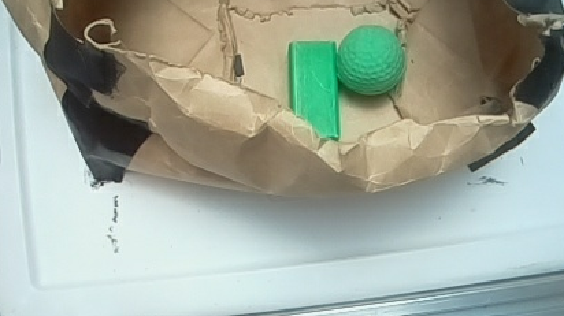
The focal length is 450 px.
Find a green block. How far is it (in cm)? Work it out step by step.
Position in the image: (312, 85)
Edges: (289, 91), (338, 90)
Span in pixels = sqrt((338 - 289)^2 + (91 - 90)^2) = 49 px
Physical span ≈ 3.1 cm
Depth = focal length * physical span / span in pixels = 450 * 3.1 / 49 = 28.5 cm
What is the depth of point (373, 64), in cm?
27.2
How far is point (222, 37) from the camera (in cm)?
29.9
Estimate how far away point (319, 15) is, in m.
0.302
